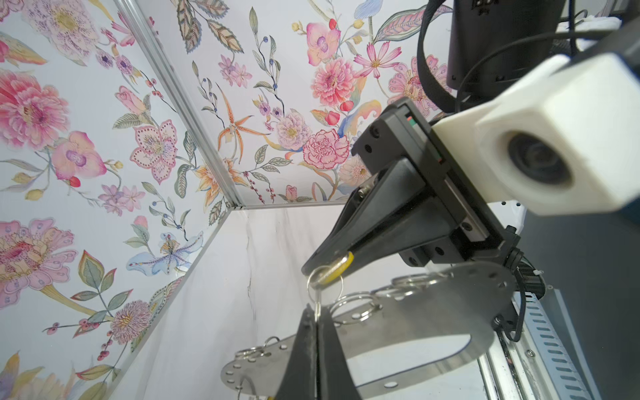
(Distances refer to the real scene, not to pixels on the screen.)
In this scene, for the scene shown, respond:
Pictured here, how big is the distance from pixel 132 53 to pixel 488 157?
0.830 meters

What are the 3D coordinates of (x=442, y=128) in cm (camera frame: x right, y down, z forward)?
(7.0, -3.4, 12.4)

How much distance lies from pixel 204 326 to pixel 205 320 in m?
0.016

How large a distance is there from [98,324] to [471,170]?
752mm

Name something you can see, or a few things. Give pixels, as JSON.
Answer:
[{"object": "keyring", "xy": [379, 307]}, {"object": "small split ring", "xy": [323, 282]}]

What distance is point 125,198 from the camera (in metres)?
0.575

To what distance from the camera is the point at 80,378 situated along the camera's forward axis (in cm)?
47.0

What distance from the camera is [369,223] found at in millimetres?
119

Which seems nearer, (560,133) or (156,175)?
(560,133)

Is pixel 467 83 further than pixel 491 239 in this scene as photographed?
Yes

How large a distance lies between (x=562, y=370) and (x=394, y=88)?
587 millimetres

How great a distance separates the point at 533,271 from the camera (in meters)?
0.449

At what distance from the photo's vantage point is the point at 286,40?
566 mm

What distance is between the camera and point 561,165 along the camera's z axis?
0.062 m

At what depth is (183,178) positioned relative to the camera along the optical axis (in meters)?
0.735

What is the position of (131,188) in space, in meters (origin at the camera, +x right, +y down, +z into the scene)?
(-0.485, -0.016, 0.590)

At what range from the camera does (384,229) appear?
121 mm

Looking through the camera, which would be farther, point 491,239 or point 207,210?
point 207,210
